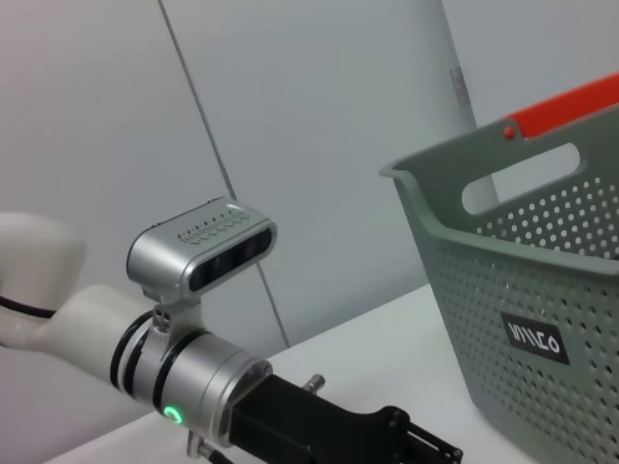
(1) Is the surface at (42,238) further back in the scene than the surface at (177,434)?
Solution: no
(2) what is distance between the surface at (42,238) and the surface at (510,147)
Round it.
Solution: 0.35 m
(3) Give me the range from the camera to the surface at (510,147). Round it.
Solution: 0.59 m
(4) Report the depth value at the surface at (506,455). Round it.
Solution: 0.50 m
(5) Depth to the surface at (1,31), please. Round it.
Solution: 0.77 m
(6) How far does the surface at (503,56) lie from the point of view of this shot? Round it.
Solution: 0.80 m
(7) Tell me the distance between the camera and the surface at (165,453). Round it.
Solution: 0.70 m
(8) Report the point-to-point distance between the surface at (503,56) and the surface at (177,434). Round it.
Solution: 0.51 m
